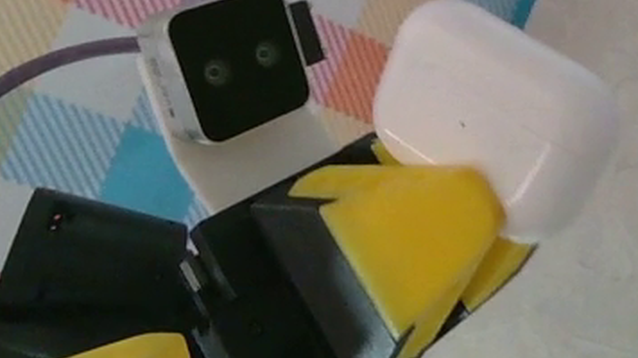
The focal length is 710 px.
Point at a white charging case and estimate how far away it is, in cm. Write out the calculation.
Location: (474, 92)
Edges: (393, 50), (593, 183)
Size in the image = √((593 - 393)² + (183 - 50)²) = 240 px
True size ≈ 5.6 cm
Depth = focal length × true size / size in the image = 710 × 5.6 / 240 = 16.6 cm
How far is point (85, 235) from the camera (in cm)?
24.4
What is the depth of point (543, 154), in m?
0.145
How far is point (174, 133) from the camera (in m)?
0.218
